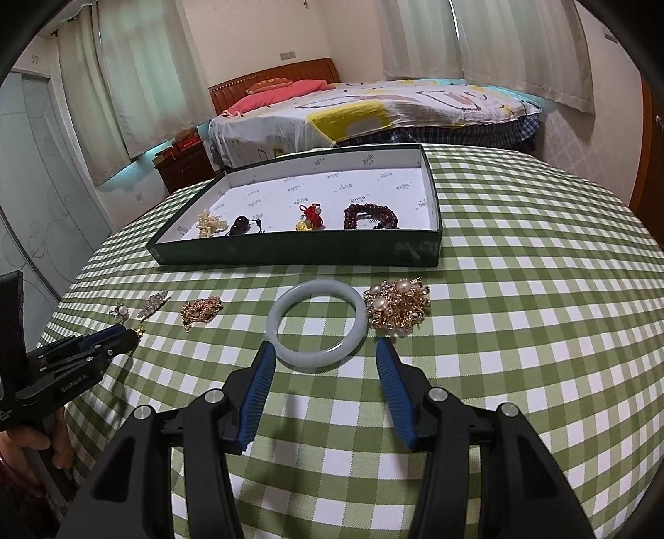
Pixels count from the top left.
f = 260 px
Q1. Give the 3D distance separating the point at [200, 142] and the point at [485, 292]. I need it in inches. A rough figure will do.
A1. 89

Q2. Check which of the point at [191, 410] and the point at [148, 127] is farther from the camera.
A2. point at [148, 127]

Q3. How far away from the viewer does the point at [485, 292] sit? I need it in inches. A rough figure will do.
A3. 6

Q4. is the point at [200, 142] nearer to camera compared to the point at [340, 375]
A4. Nope

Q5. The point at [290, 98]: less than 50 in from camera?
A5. Nope

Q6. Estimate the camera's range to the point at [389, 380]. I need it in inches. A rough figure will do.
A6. 4

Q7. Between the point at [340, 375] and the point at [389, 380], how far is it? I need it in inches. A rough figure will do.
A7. 2

